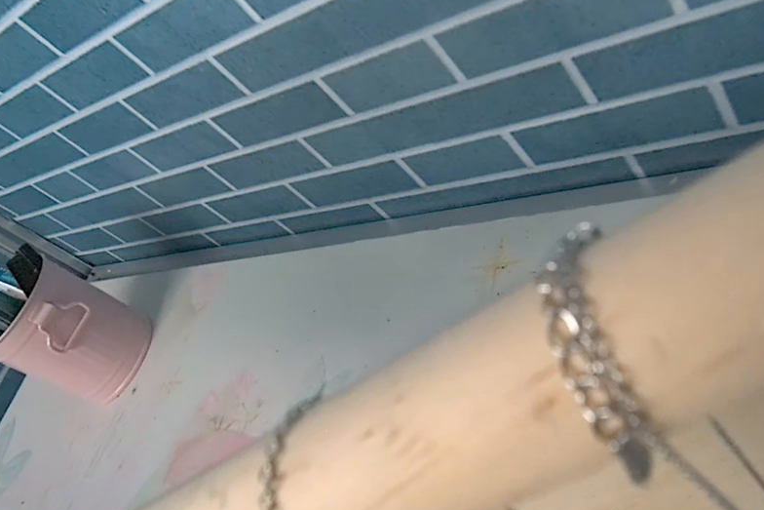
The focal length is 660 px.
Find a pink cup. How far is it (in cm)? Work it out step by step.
Position in the image: (75, 338)
Opposite edges: (21, 310), (135, 374)
Apparent size = √((135 - 21)² + (374 - 310)²) = 131 px
Real size ≈ 11.3 cm
Distance = focal length × real size / apparent size = 660 × 11.3 / 131 = 56.9 cm
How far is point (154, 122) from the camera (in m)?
0.525
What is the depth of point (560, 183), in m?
0.440
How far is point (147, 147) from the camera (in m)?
0.563
